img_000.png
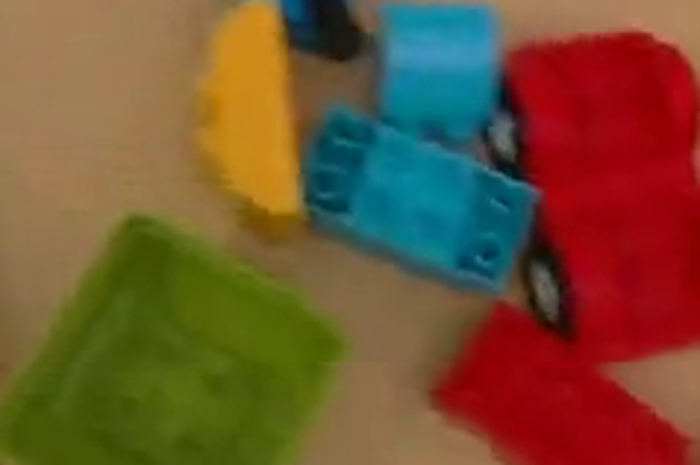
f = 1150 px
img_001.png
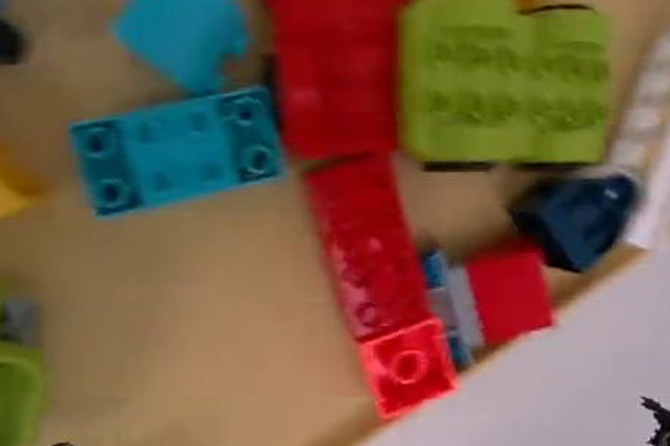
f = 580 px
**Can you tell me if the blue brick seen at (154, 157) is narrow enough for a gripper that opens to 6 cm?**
Yep

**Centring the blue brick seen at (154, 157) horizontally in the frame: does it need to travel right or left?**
Right

